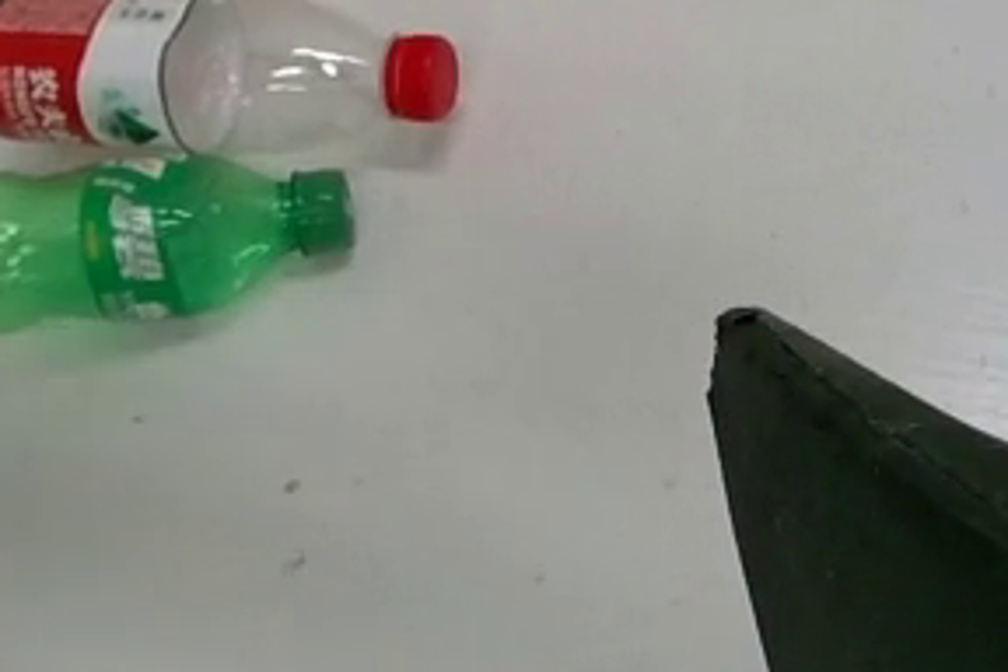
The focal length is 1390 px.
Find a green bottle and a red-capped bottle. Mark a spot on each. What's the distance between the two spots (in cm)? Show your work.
Green bottle: pixel (152, 236), depth ≈ 48.2 cm
Red-capped bottle: pixel (246, 71), depth ≈ 50.1 cm
Difference in the image plane ≈ 6.6 cm
Depth difference = 50.1 − 48.2 = 1.9 cm
Straight-line distance = √(difference in the image plane² + depth difference²) = √(6.6² + 1.9²) = 6.9 cm
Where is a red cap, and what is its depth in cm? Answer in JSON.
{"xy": [425, 61], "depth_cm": 49.3}
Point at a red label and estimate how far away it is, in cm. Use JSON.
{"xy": [36, 36], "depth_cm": 53.1}
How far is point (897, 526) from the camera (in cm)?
9.7
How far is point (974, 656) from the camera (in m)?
0.085
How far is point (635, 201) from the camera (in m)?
0.479
